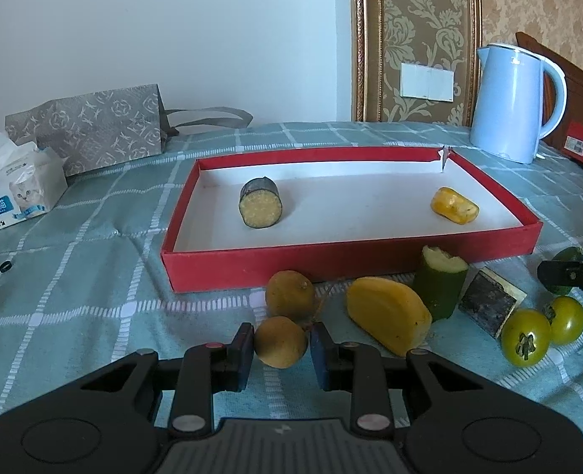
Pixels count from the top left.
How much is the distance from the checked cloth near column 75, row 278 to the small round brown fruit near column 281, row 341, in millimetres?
About 194 mm
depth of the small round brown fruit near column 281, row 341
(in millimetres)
About 137 mm
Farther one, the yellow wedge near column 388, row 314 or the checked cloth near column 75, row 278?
The checked cloth
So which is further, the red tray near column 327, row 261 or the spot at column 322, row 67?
The spot at column 322, row 67
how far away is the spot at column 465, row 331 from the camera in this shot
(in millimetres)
About 173 mm
